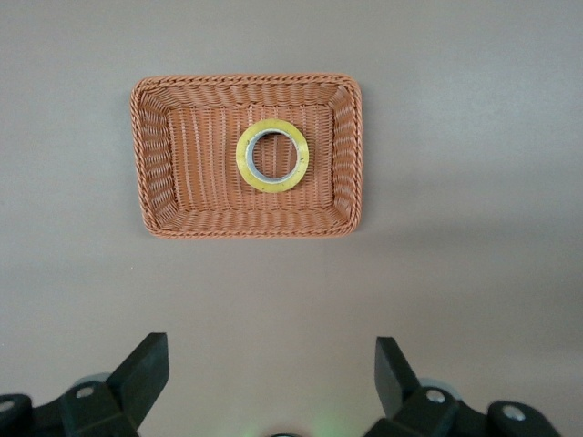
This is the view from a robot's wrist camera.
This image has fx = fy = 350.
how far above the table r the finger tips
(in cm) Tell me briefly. I'd estimate 45.7 cm.
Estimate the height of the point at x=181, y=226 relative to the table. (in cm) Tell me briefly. Its height is 4.1 cm.
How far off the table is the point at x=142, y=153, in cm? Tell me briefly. Its height is 5.8 cm.
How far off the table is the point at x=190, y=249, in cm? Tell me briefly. It's 0.0 cm up.
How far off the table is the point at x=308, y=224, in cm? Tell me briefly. It's 4.2 cm up.
